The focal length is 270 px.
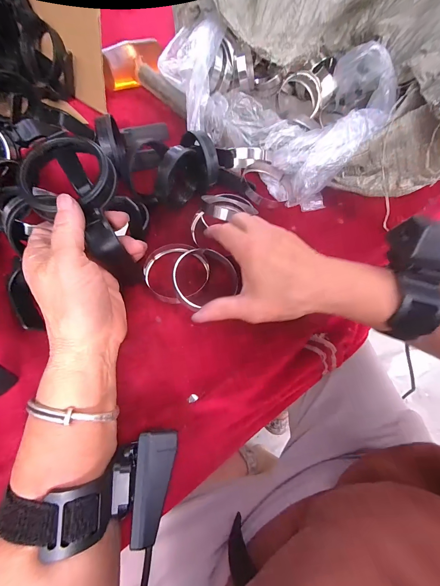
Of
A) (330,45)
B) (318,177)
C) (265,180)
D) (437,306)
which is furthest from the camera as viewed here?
(330,45)

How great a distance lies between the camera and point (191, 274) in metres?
0.305

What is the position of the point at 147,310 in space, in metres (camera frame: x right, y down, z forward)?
(-0.079, 0.019, 0.287)

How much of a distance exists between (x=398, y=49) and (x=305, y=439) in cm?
55.1

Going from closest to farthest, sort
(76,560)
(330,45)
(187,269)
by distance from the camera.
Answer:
(76,560)
(187,269)
(330,45)

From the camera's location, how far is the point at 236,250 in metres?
0.233

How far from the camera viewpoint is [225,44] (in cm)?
37.4

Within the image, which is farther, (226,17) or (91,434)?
(226,17)

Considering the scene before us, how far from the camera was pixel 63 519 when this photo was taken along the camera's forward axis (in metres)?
0.151

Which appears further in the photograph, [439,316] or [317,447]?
[317,447]

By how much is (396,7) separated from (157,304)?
589 millimetres

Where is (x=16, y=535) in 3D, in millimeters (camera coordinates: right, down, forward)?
(-113, 135, 148)

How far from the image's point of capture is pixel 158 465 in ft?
0.636

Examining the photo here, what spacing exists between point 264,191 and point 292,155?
0.057 m

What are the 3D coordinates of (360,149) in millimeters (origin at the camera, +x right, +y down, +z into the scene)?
(175, -178, 330)

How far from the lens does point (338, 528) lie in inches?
7.80

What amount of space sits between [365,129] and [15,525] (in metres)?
0.481

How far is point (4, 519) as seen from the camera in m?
0.153

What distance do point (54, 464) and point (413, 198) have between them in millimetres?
510

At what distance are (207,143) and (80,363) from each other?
0.894ft

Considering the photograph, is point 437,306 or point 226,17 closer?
point 437,306

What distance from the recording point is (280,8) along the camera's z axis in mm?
367

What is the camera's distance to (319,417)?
0.351 m
